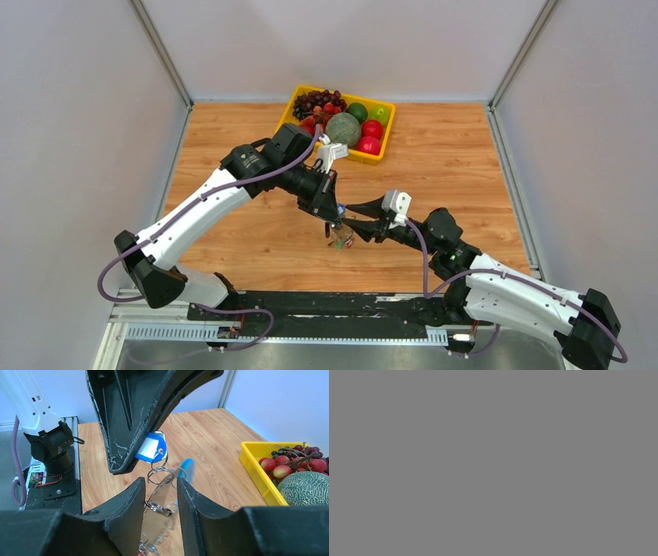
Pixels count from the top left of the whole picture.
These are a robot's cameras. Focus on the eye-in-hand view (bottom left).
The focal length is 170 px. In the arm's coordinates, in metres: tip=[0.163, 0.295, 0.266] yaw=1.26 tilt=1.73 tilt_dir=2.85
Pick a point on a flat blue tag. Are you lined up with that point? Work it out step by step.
Flat blue tag: at (152, 448)
Spot straight below the gripper: (156, 482)
Gap right in the image ≈ -0.005 m
Gap up in the image ≈ 0.000 m
Image right, in the arm's axes = (cos(yaw), sin(yaw)) = (cos(1.26), sin(1.26)) = (0.306, 0.952)
Image up, in the arm's axes = (-sin(yaw), cos(yaw)) = (-0.952, 0.306)
Move = gap right × image right + gap up × image up = -0.005 × (0.306, 0.952) + 0.000 × (-0.952, 0.306) = (-0.002, -0.005) m
Goal = tip + move = (0.163, 0.295) + (-0.002, -0.005) = (0.161, 0.290) m
Distance to move = √((-0.002)² + (-0.005)²) = 0.005 m
Lined up (within 0.02 m)? 0.005 < 0.02, so yes
